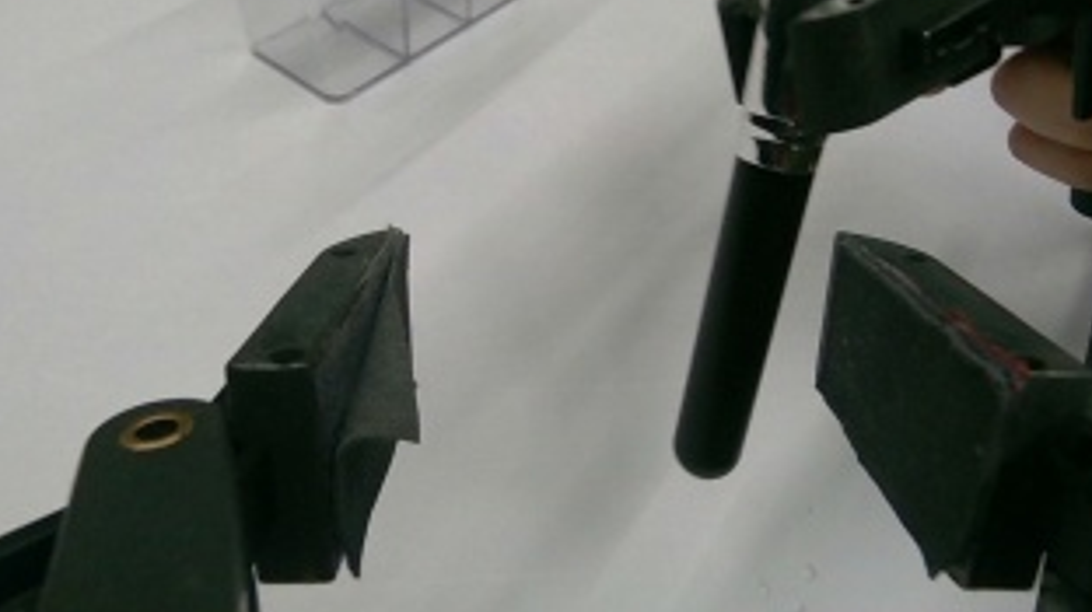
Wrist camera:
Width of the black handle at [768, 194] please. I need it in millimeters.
14 millimeters.
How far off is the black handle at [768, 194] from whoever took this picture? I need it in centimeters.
15.1 centimeters.
